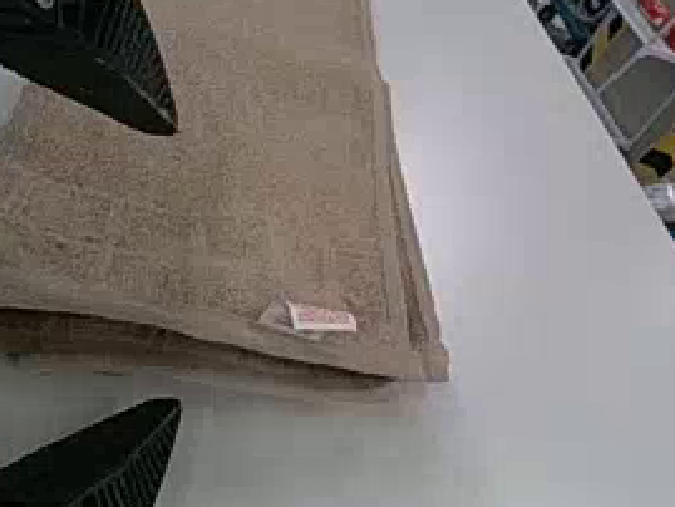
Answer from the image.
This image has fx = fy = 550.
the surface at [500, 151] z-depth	387mm
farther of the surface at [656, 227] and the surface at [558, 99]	the surface at [558, 99]
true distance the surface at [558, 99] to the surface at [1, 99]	413mm
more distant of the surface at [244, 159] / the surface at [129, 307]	the surface at [244, 159]
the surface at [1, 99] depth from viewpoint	258mm
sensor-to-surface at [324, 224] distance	280mm
